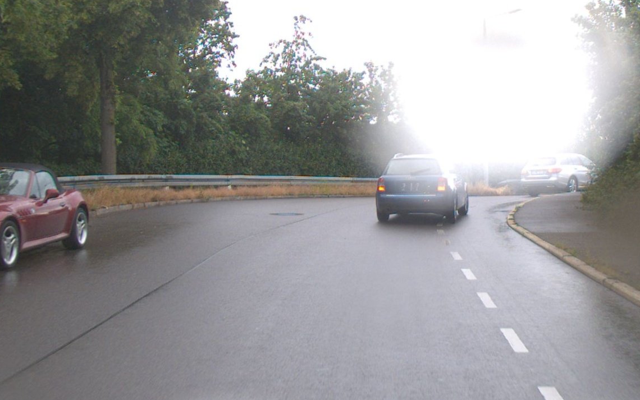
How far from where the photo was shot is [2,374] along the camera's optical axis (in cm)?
650

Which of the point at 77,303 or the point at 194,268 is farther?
the point at 194,268

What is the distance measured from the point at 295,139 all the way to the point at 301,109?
6.14ft

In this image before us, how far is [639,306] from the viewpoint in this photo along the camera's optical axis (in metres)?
8.67

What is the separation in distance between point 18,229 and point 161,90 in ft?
70.1

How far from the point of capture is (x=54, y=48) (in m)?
23.3

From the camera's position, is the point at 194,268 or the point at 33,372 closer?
the point at 33,372

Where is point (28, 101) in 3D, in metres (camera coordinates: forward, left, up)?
(27.28, 8.49, 2.78)

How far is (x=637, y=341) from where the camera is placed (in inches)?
286

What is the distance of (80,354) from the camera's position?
23.3ft

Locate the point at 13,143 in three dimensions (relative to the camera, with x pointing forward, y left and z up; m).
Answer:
(27.32, 8.92, 1.59)

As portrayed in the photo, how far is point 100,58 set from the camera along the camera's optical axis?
26135 mm

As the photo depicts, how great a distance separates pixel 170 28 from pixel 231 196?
616 centimetres

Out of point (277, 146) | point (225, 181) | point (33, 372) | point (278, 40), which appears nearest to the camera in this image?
point (33, 372)

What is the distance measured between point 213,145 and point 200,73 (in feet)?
8.74

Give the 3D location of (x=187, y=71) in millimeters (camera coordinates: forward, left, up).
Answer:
(38619, 5568, 5179)

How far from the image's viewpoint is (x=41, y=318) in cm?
865

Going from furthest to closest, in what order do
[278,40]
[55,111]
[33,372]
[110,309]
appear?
[278,40] > [55,111] > [110,309] > [33,372]

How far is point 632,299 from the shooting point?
9.18 metres

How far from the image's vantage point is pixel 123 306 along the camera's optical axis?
9097mm

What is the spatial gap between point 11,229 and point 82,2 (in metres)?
10.7

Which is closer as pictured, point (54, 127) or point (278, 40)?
point (54, 127)

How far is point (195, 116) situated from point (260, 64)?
7996 millimetres
